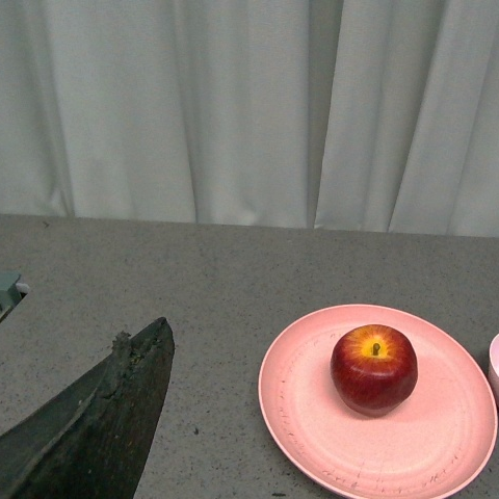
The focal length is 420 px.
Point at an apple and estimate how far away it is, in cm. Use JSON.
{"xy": [373, 358], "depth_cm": 36.9}
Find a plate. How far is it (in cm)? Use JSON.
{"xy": [422, 451], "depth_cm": 37.0}
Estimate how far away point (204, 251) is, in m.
0.637
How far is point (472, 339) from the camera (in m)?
0.503
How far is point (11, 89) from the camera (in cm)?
59.5
